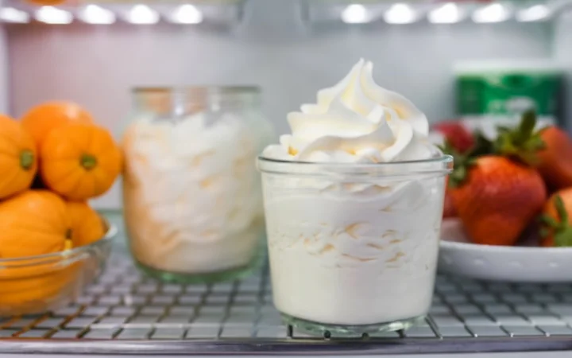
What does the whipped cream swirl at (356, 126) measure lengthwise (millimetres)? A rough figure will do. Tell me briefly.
close to 74 millimeters
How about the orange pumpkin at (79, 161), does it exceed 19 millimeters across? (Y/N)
Y.
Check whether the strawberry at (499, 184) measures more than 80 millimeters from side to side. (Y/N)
N.
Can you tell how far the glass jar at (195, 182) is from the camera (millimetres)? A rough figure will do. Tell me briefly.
Its depth is about 477 millimeters.
